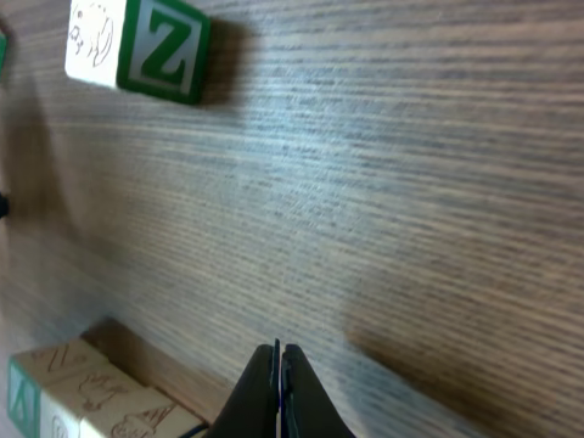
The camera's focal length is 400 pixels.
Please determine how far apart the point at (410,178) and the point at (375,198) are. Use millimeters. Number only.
10
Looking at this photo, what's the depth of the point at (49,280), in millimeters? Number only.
201
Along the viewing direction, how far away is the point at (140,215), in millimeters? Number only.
153
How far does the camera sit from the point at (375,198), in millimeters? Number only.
99
